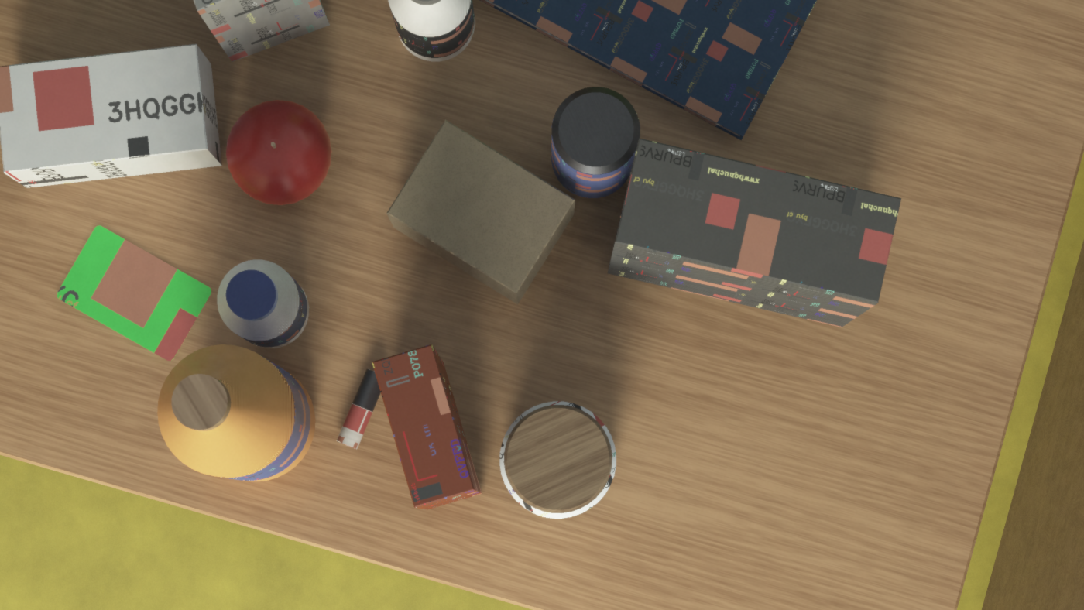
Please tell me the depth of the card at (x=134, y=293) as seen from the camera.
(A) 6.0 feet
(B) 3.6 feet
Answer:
A
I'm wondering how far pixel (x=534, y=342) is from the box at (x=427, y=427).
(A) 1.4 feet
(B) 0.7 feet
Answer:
B
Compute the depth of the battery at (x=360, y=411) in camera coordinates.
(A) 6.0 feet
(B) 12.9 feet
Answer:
A
